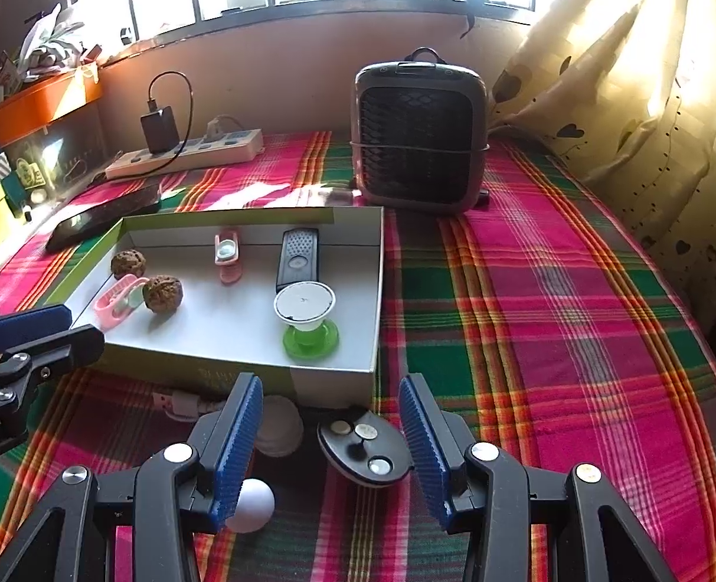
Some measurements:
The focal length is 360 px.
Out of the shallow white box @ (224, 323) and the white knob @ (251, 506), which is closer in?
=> The white knob
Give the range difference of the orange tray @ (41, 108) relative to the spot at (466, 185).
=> About 0.074m
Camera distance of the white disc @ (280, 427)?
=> About 0.155m
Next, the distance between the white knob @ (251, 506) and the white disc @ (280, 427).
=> About 0.041m
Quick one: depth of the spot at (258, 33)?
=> About 0.457m
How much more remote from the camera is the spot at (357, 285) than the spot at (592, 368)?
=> About 0.059m
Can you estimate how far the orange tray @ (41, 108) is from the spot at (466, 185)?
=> About 0.631m
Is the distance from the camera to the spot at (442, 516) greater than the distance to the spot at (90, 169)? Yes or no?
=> No
